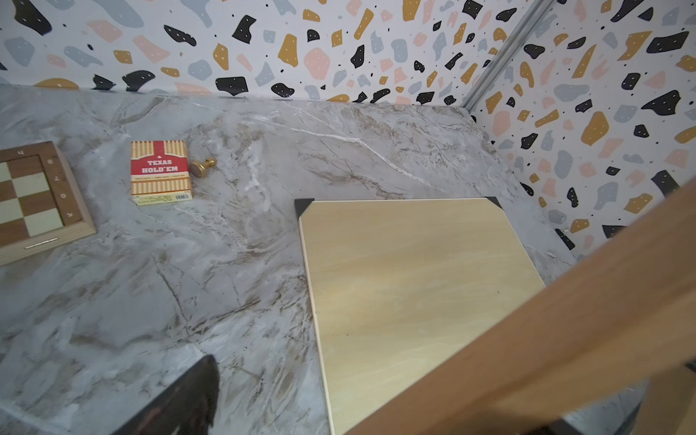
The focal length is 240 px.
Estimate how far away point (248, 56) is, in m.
0.45
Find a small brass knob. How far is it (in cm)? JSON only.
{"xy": [202, 165], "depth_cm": 35.8}
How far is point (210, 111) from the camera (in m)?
0.43
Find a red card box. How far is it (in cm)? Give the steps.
Pixel: (160, 171)
Edge pixels: (160, 140), (161, 203)
Apparent size = sqrt((161 - 160)^2 + (203 - 140)^2) = 63 px
Real size: about 9.2 cm
Depth = focal length * real size / apparent size = 240 * 9.2 / 63 = 35.0 cm
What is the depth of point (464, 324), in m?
0.38
